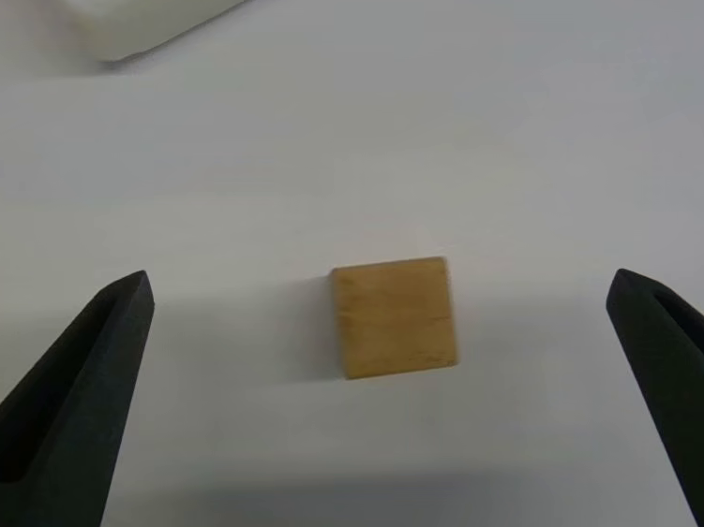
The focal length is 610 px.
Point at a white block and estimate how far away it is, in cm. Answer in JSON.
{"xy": [145, 5], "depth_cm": 15.8}
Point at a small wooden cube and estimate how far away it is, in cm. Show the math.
Position in the image: (393, 316)
Edge pixels: (336, 324), (452, 310)
Span in pixels = √((452 - 336)² + (324 - 310)²) = 117 px
True span ≈ 2.9 cm
Depth = focal length · true span / span in pixels = 610 · 2.9 / 117 = 15.1 cm
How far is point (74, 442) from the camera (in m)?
0.084
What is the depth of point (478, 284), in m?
0.182
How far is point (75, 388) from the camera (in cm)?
8.8
